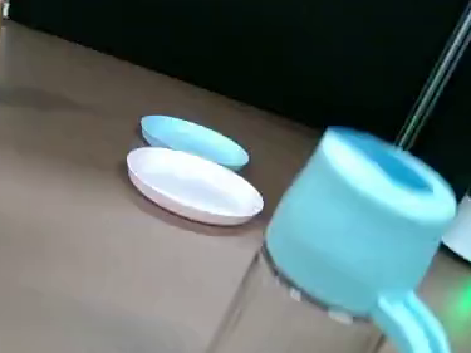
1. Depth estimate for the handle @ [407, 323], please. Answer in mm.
180 millimetres
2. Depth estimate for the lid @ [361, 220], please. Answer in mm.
174 millimetres
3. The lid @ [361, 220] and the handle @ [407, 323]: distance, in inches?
1.7 inches
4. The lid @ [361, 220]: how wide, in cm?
6.0 centimetres
